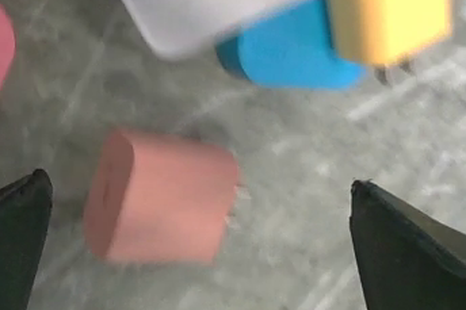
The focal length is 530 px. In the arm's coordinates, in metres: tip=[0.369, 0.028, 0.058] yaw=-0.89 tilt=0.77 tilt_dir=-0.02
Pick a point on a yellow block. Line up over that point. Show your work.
Yellow block: at (392, 7)
Where the gripper would land: (161, 161)
Gap right in the picture ≈ 0.074 m
Gap up in the picture ≈ 0.047 m
Picture right, in the arm's axes = (cos(yaw), sin(yaw)) = (cos(-0.89), sin(-0.89)) = (0.629, -0.777)
Picture up, in the arm's axes = (-sin(yaw), cos(yaw)) = (0.777, 0.629)
Move = gap right * picture right + gap up * picture up = 0.074 * (0.629, -0.777) + 0.047 * (0.777, 0.629) = (0.083, -0.028) m
Target = tip + move = (0.369, 0.028) + (0.083, -0.028) = (0.452, 0.000) m
Length of the move = sqrt(0.083^2 + (-0.028)^2) = 0.088 m
Lined up before the move (within 0.02 m)? 0.088 >= 0.02, so no
